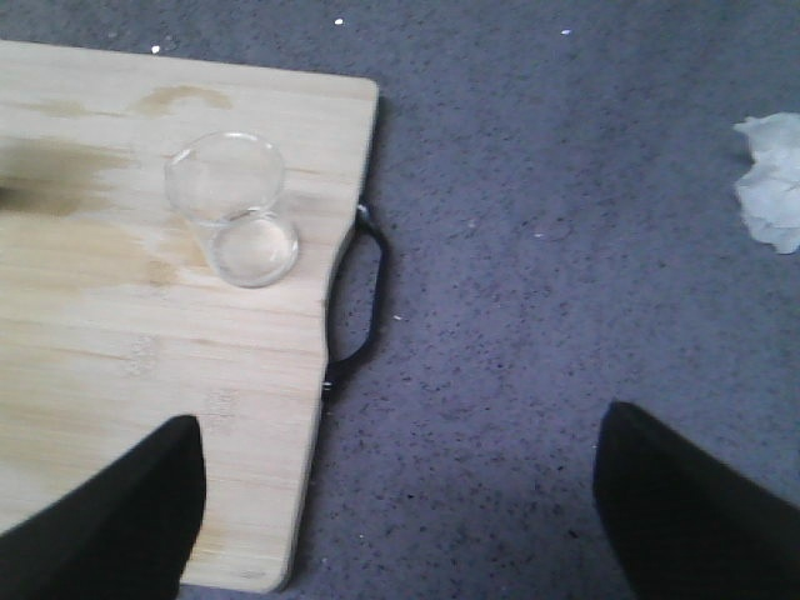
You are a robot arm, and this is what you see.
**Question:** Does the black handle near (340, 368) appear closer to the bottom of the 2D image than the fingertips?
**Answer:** No.

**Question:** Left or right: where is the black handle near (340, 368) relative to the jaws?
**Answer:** Hmm, left.

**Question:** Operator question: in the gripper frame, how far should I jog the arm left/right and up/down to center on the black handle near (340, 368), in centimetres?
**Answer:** The alignment correction needed for the black handle near (340, 368) in the tool frame is 2.9 centimeters to the left and 6.7 centimeters down.

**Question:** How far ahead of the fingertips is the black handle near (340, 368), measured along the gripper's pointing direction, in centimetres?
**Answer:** Roughly 15.9 centimeters.

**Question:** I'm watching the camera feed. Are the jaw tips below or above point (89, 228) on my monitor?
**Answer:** In the image, the jaw tips are below point (89, 228).

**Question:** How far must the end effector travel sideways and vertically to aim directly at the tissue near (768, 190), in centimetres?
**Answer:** Correction is 20.3 centimeters to the right and 0.1 centimeters up.

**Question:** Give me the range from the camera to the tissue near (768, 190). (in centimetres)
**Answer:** 34.2 centimeters or so.

